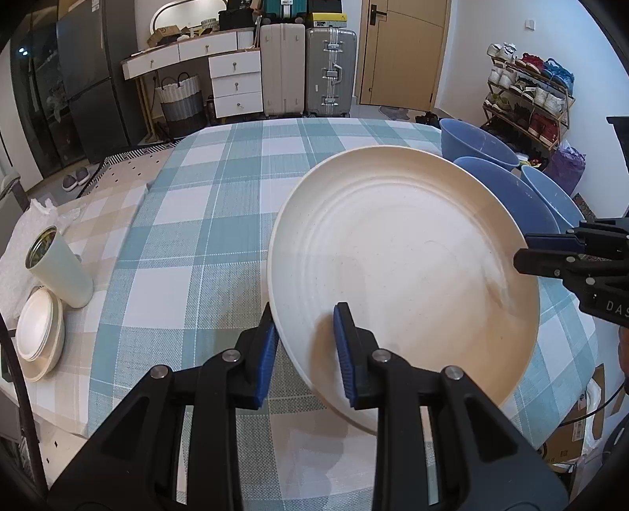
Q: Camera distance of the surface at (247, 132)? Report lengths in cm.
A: 55 cm
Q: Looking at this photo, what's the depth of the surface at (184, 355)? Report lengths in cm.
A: 21 cm
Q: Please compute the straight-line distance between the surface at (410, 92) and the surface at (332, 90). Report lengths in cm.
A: 136 cm
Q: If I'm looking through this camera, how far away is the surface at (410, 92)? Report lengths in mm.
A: 2359 mm
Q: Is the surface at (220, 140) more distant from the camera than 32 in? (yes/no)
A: no
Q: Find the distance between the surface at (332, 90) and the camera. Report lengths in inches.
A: 69 in
